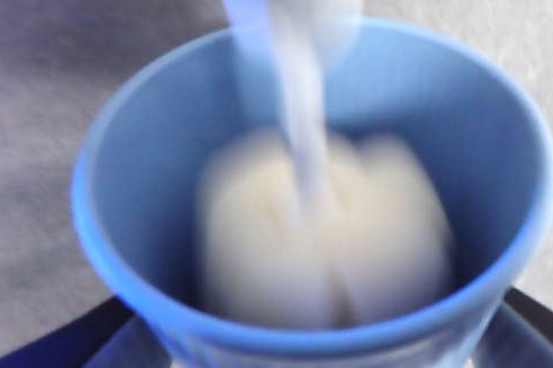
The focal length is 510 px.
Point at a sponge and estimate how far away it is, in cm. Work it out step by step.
Position in the image: (326, 245)
Opposite edges: (198, 225), (452, 240)
Size in pixels = √((452 − 198)² + (240 − 225)²) = 254 px
Physical size ≈ 5.7 cm
Depth = focal length × physical size / size in pixels = 510 × 5.7 / 254 = 11.4 cm
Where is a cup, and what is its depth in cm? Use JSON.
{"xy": [314, 348], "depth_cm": 6.0}
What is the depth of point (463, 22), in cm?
24.8
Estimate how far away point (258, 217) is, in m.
0.113
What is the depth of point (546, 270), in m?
0.510
